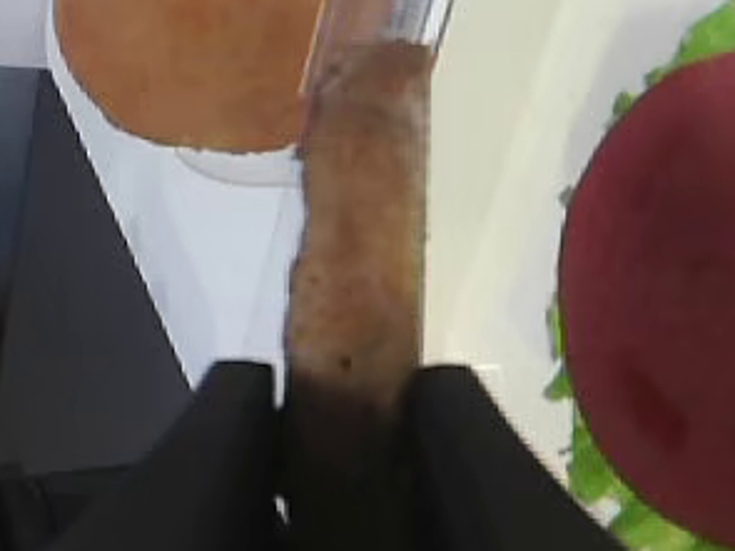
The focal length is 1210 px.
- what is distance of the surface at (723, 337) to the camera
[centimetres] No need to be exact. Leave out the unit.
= 20
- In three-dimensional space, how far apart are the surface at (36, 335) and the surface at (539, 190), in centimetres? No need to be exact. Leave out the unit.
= 61
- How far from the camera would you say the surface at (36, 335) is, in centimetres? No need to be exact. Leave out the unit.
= 84
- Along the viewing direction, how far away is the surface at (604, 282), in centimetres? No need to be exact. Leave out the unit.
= 23
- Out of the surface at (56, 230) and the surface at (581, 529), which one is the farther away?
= surface at (56, 230)
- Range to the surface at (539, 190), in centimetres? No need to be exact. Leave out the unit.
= 30
